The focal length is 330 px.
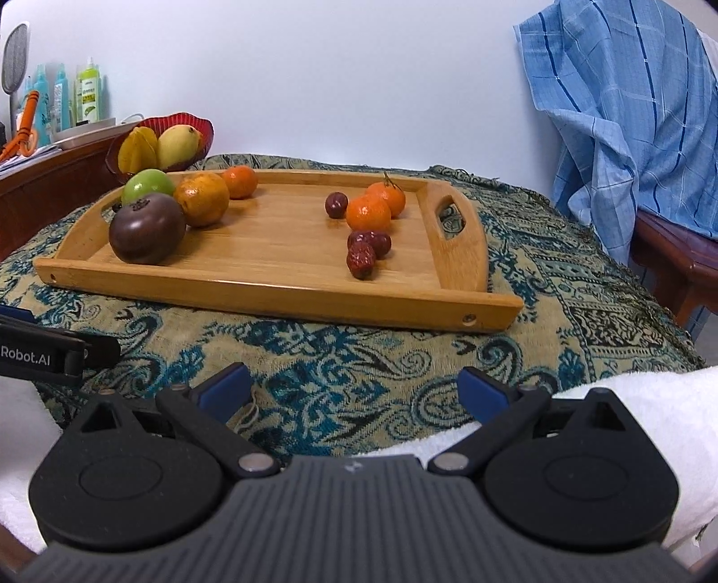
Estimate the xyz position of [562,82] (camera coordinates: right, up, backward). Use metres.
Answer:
(0.442, 0.437, -0.514)

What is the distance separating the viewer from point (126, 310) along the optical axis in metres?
0.19

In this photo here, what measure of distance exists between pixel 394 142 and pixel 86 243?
2.045ft

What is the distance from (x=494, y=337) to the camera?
191 mm

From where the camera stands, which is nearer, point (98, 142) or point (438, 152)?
point (98, 142)

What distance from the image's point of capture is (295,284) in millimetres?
180

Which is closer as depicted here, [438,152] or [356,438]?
[356,438]

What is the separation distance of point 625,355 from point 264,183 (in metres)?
0.41

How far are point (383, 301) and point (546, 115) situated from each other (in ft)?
2.38

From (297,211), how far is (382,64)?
49.6 cm

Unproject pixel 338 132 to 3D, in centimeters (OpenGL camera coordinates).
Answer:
(-3.9, 33.9, -67.8)

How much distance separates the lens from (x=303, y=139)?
69.0 centimetres

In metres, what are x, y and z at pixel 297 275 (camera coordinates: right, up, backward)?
(-0.039, 0.008, -0.222)

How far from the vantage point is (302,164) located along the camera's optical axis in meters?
0.49

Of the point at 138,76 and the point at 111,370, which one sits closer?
the point at 111,370

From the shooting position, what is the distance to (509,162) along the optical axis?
0.68 metres

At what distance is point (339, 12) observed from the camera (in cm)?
53.3

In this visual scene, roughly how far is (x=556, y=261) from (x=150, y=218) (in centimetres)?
35.7

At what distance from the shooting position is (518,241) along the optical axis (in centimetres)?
31.3

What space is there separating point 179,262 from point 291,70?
59.3 centimetres

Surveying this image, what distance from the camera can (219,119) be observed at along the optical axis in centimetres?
67.2

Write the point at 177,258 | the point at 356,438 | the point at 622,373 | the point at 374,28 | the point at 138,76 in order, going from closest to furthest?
the point at 356,438 → the point at 622,373 → the point at 177,258 → the point at 374,28 → the point at 138,76

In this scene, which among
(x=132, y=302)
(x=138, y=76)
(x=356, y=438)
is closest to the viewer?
(x=356, y=438)
